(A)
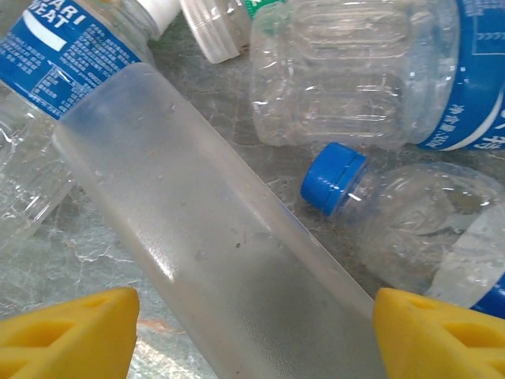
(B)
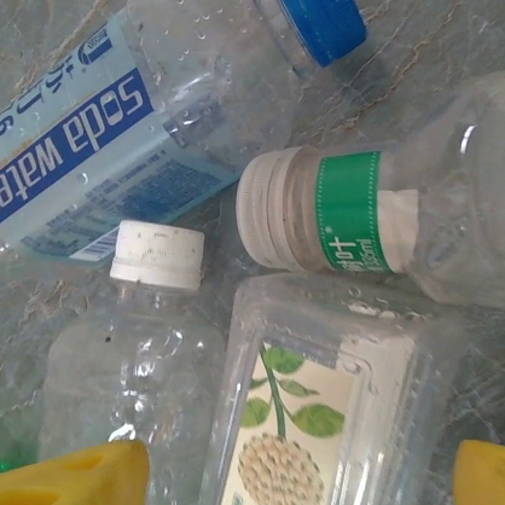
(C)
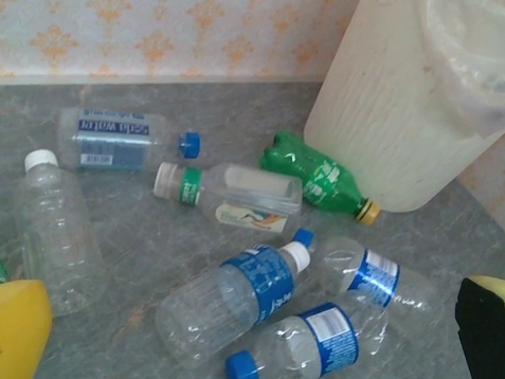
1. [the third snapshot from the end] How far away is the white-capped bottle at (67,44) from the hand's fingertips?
It measures 14.0 cm.
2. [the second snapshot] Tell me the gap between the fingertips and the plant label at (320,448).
About 1.9 cm straight-line.
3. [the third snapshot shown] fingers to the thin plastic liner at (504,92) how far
Looks like 41.7 cm.
